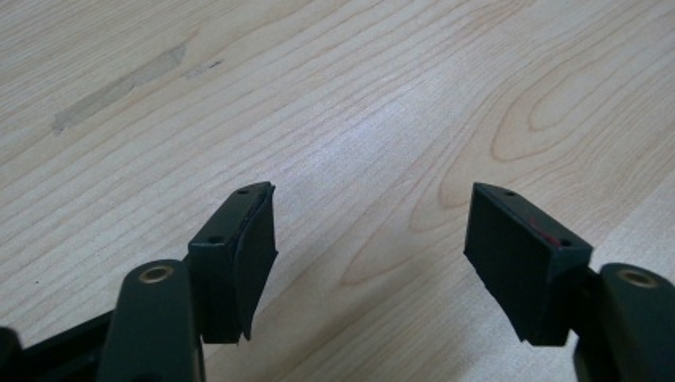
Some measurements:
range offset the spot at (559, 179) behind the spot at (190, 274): 65 millimeters
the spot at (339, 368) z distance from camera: 108 millimeters
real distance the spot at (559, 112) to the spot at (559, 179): 30 millimeters
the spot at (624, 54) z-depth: 151 millimeters
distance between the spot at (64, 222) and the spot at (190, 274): 92 millimeters
